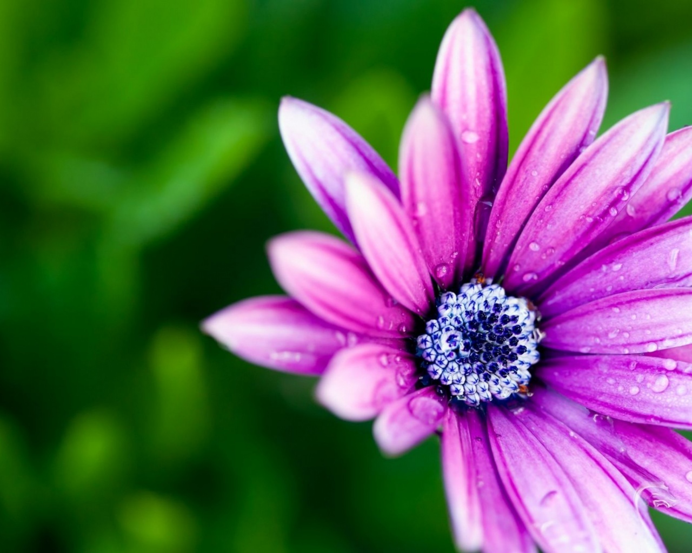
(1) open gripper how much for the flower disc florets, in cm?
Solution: 1.3 centimeters.
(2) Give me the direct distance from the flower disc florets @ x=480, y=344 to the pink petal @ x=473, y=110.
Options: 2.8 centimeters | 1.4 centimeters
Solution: 2.8 centimeters
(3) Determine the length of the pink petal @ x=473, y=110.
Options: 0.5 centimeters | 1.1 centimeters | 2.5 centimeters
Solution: 2.5 centimeters
